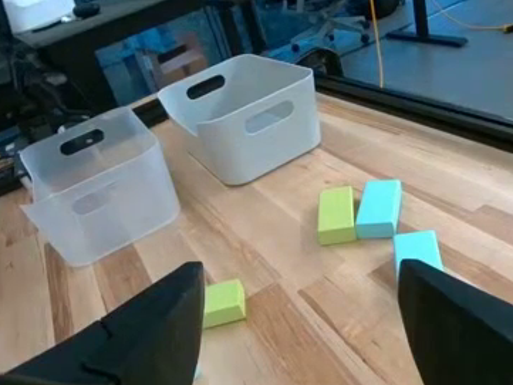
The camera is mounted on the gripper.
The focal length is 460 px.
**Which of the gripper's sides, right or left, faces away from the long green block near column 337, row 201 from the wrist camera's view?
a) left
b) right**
a

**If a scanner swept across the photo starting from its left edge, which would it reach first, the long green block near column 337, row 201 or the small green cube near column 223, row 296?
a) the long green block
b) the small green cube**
b

